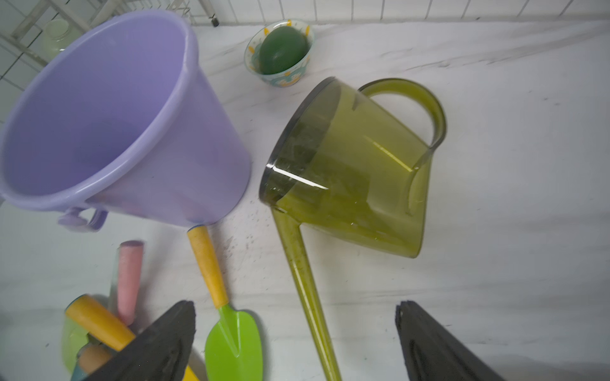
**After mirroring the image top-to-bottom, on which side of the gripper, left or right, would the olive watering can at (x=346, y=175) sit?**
right

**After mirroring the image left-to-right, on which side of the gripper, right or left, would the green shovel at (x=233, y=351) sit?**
right

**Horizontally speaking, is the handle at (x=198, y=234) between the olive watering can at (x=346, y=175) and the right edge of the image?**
no

